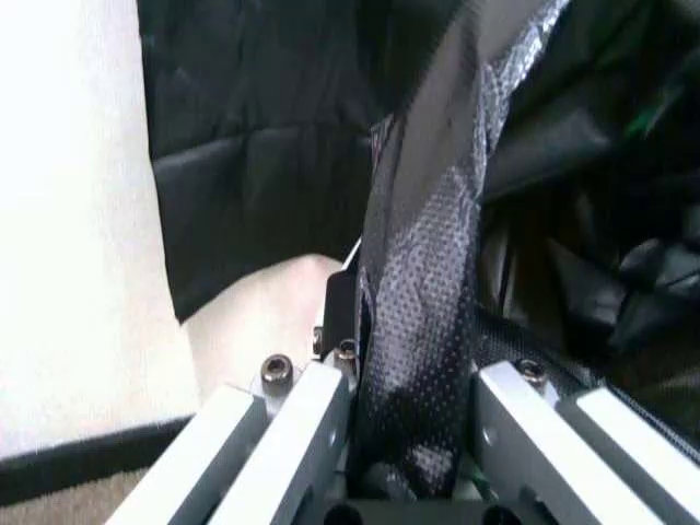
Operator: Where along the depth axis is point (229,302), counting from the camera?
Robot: ~40.7 centimetres.
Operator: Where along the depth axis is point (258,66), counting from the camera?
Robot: ~31.2 centimetres.
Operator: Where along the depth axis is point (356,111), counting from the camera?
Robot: ~35.2 centimetres.
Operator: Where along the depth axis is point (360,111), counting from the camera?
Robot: ~35.1 centimetres.
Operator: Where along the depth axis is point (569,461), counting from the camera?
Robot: ~6.2 centimetres.
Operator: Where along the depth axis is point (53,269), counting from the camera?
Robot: ~32.1 centimetres.
